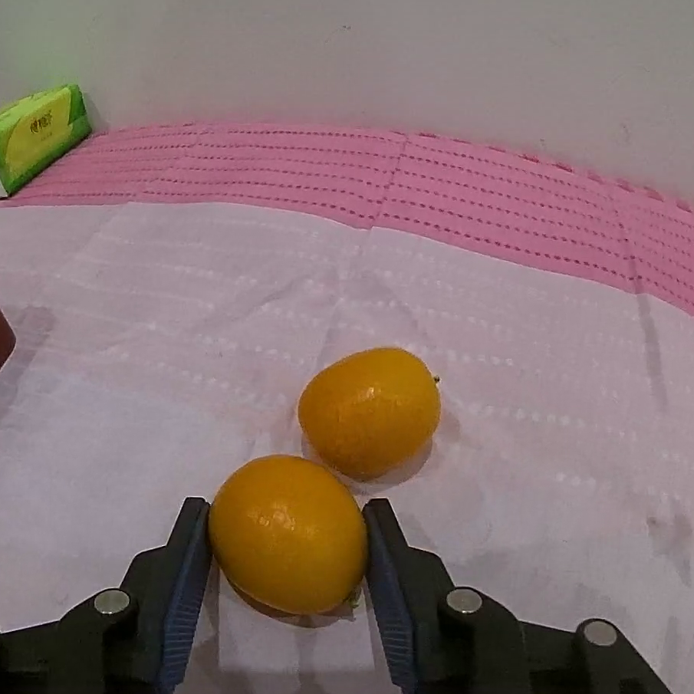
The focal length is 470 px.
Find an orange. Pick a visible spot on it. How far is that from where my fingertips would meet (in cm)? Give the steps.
Where the fingertips would meet: pixel (288, 520), depth ≈ 12.9 cm
Orange: pixel (285, 529), depth ≈ 9.7 cm
Ahead = object depth - fingertip depth = 9.7 - 12.9 = -3.2 cm
Right of the fingertips ≈ -0.1 cm
Down from the fingertips ≈ -0.7 cm
Total distance = √(ahead² + right² + down²) = √((-3.2)² + (-0.1)² + (-0.7)²) = 3.3 cm
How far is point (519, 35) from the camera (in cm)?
21.9
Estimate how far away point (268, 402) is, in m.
0.160
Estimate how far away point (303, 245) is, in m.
0.218
